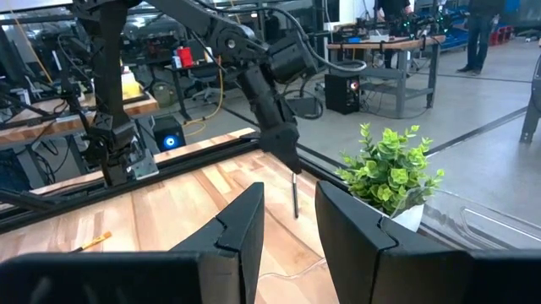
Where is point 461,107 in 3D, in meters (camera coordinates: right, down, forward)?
(2.278, -0.501, 3.232)

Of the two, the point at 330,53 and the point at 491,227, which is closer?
the point at 491,227

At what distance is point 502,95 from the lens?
3430 mm

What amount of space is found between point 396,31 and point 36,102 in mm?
3598

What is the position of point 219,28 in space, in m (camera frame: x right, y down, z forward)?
(-0.079, -0.192, 0.432)

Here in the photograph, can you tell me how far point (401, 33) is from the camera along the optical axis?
3251mm

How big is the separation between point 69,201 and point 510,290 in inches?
27.51

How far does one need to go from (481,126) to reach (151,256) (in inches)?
134.89

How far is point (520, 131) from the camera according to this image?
255.5 cm

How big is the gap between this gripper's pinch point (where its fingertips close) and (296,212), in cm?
37.9

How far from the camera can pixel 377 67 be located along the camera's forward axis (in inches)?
130.37

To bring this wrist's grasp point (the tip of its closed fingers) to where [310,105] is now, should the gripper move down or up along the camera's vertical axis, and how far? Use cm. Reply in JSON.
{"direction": "up", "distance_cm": 9.4}

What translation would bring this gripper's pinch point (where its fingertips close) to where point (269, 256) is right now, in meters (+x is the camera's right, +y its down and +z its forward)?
(-0.011, 0.134, 0.284)

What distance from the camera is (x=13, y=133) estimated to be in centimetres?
127.1

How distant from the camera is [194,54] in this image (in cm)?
365.9

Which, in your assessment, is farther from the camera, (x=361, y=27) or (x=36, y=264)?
(x=361, y=27)

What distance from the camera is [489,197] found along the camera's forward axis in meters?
1.760

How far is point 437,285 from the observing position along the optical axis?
0.136 ft

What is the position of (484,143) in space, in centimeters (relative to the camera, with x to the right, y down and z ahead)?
(192.0, -5.2, 242.3)

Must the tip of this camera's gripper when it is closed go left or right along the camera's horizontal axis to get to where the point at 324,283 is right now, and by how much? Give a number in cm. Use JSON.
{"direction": "right", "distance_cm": 5.8}

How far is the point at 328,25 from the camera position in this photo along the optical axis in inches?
153.42

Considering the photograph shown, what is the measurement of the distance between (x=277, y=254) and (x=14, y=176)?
1.602 m

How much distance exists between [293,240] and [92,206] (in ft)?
1.449

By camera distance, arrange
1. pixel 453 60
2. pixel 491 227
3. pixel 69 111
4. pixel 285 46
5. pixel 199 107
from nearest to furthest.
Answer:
pixel 491 227
pixel 285 46
pixel 69 111
pixel 199 107
pixel 453 60

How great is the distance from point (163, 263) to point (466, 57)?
6713 millimetres

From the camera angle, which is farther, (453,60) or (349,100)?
(453,60)

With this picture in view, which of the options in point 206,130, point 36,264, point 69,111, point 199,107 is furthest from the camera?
point 199,107
